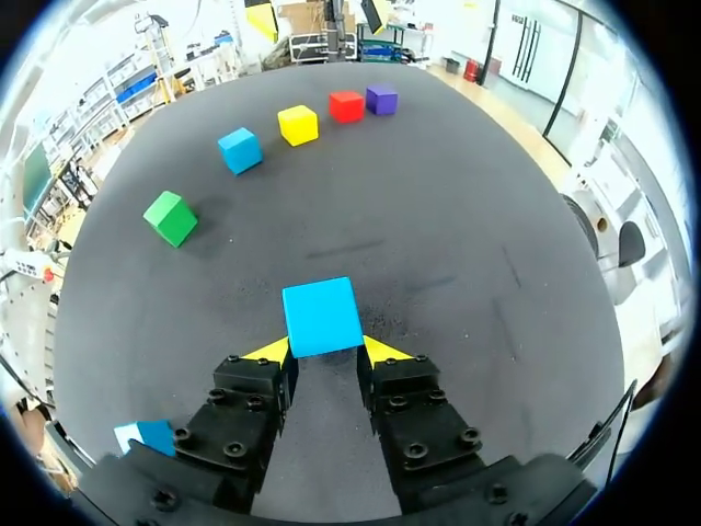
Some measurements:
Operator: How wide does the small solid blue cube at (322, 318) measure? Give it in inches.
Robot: Roughly 1.2 inches
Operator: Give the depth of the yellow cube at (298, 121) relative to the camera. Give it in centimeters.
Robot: Roughly 19.5 centimeters
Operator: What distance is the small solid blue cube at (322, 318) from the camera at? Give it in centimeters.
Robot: Roughly 10.1 centimeters
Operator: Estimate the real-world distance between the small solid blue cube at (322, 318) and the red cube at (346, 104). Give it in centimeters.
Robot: Roughly 22.9 centimeters
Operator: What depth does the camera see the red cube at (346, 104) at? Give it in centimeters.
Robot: Roughly 21.9 centimeters
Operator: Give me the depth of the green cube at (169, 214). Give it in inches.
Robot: Roughly 5.4 inches
